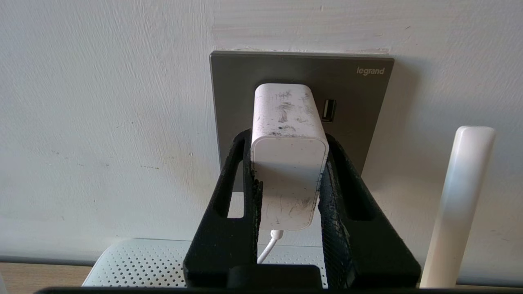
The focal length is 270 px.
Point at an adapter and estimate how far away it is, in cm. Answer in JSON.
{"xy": [288, 147], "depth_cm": 9.8}
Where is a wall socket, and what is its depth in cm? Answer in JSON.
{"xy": [233, 81], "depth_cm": 13.0}
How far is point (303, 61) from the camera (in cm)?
12.3
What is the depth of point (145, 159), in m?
0.178
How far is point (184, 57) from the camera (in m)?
0.139
